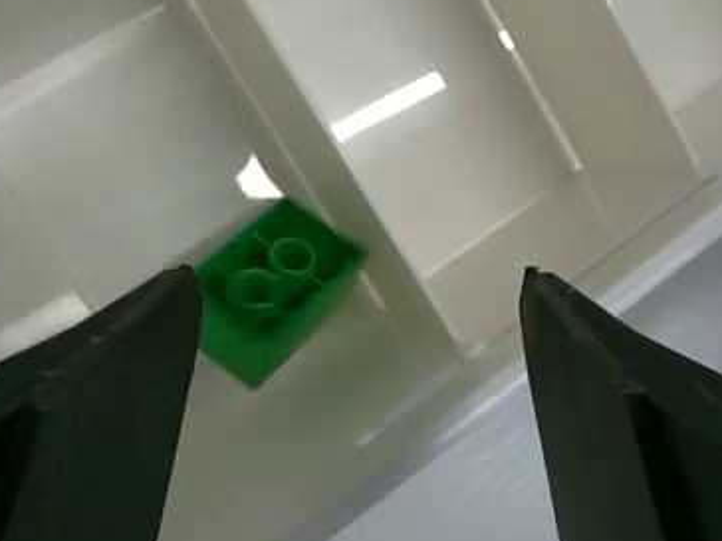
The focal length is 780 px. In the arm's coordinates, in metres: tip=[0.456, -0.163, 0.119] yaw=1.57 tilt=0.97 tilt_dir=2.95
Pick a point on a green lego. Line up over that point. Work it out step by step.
Green lego: at (280, 274)
Going straight down, the gripper lands at: (305, 278)
Gap right in the image: about -0.006 m
Gap up in the image: about 0.001 m
Image right, in the arm's axes = (cos(yaw), sin(yaw)) = (cos(1.57), sin(1.57)) = (0.001, 1.000)
Image up, in the arm's axes = (-sin(yaw), cos(yaw)) = (-1.000, 0.001)
Move = gap right * image right + gap up * image up = -0.006 * (0.001, 1.000) + 0.001 * (-1.000, 0.001) = (-0.001, -0.006) m
New position = tip + move = (0.456, -0.163) + (-0.001, -0.006) = (0.455, -0.169) m
Length of the move = sqrt((-0.001)^2 + (-0.006)^2) = 0.006 m
Lined up already (within 0.02 m)? 0.006 < 0.02, so yes
